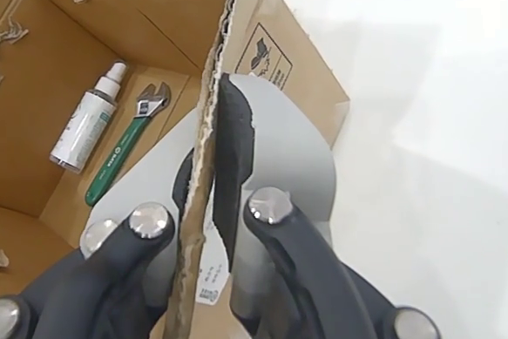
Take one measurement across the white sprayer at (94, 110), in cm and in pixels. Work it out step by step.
Actual span ≈ 12.5 cm
Opposite edges: (63, 166), (122, 62)
Span in pixels = sqrt((122 - 63)^2 + (166 - 62)^2) = 120 px
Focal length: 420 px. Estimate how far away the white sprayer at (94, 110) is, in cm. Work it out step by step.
Depth = focal length * actual span / span in pixels = 420 * 12.5 / 120 = 43.8 cm
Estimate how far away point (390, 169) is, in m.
0.31
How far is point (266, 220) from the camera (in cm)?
8.4
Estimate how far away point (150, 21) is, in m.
0.32
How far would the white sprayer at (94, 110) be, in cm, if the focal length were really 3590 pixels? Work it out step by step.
Depth = focal length * actual span / span in pixels = 3590 * 12.5 / 120 = 374.0 cm
